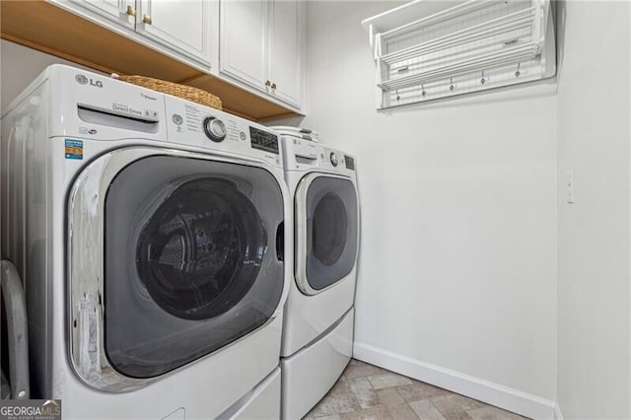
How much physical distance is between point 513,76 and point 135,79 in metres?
1.63

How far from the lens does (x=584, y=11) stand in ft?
3.05

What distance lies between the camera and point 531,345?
4.39 ft

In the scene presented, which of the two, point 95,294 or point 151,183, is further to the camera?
point 151,183

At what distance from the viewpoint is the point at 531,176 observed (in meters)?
1.34

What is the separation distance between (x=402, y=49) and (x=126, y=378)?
6.06 ft

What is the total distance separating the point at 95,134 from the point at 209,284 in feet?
1.58

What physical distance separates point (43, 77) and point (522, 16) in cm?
173

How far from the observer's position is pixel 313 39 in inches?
79.9

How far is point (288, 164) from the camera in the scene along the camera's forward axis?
1.15 meters

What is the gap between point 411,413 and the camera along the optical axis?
135cm

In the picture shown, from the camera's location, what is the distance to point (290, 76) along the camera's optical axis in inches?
74.0

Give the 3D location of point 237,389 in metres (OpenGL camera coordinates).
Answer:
(-0.25, -0.58, -0.92)

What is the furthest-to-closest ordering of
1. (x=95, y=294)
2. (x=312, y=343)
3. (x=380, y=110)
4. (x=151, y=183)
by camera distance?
(x=380, y=110), (x=312, y=343), (x=151, y=183), (x=95, y=294)

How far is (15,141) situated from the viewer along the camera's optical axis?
31.8 inches

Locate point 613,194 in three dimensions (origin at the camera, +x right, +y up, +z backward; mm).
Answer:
(726, 37, -690)

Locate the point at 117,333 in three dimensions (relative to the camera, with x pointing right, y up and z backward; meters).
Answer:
(-0.42, -0.27, -0.61)

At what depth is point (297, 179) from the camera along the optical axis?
1.17 metres

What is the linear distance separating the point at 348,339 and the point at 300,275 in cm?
79

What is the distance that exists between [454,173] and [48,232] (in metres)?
1.62

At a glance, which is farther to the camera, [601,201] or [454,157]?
[454,157]

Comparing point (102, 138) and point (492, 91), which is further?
point (492, 91)

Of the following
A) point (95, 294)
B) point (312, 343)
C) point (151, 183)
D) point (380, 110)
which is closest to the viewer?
point (95, 294)
